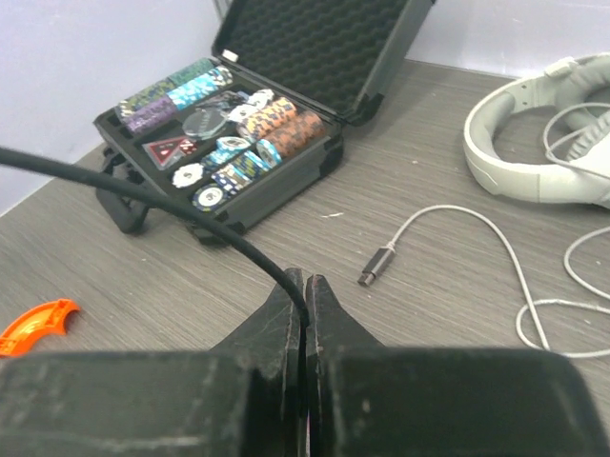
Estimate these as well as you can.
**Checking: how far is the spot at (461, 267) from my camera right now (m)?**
0.385 m

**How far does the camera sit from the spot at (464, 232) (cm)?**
41.0 cm

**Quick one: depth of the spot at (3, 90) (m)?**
0.610 m

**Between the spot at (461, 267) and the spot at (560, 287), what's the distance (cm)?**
8.3 cm

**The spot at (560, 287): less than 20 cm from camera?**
no

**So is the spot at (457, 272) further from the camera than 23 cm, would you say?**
yes

